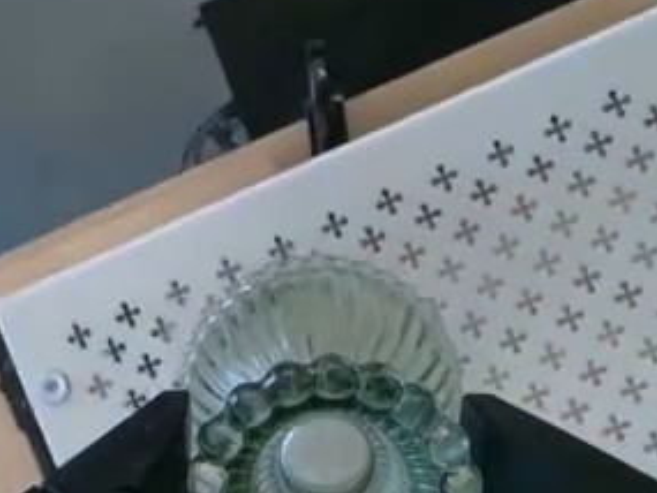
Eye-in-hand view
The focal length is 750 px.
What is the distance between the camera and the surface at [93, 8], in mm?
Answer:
I'd estimate 1197 mm.
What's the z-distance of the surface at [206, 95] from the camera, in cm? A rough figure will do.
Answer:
I'd say 118 cm.
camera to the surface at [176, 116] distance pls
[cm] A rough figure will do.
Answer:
Roughly 118 cm.
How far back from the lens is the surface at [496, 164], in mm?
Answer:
It's roughly 208 mm from the lens.
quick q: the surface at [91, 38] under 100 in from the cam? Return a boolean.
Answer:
True
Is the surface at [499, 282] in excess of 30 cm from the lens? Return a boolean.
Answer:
False
